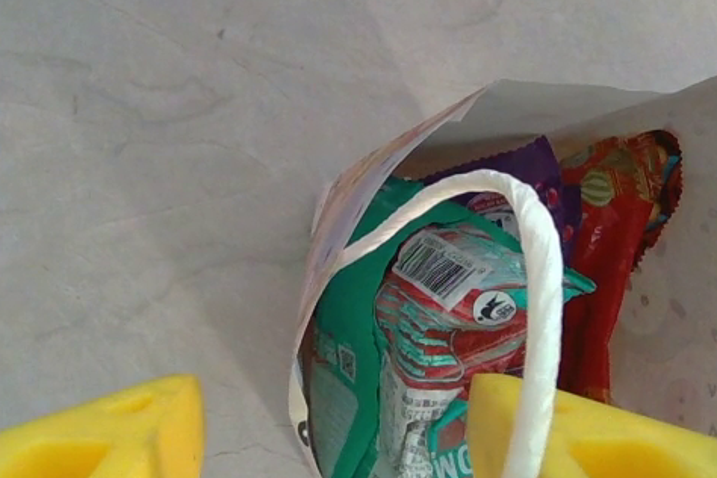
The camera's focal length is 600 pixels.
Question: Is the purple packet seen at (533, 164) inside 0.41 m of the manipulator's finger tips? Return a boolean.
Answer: True

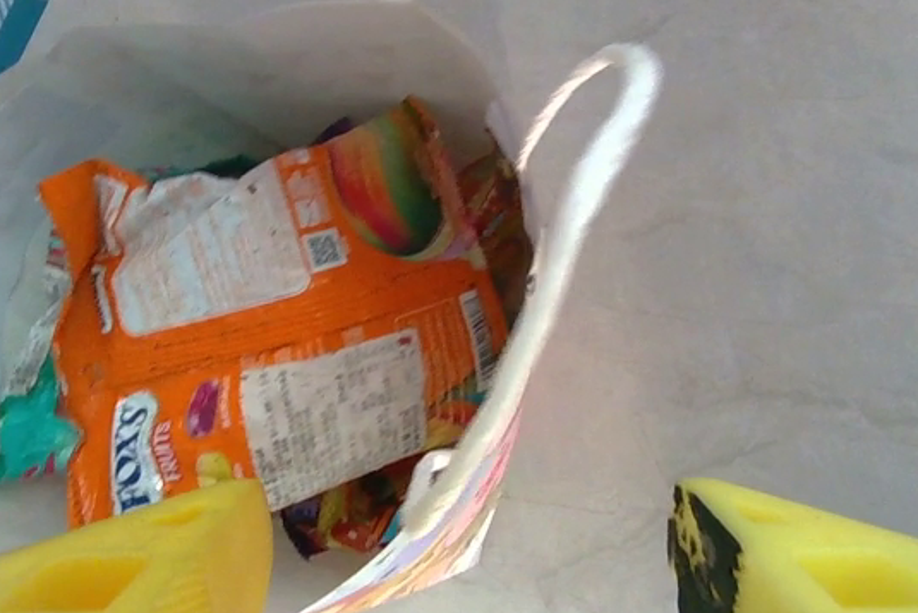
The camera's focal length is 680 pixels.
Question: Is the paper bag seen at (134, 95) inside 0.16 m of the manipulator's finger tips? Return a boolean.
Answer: False

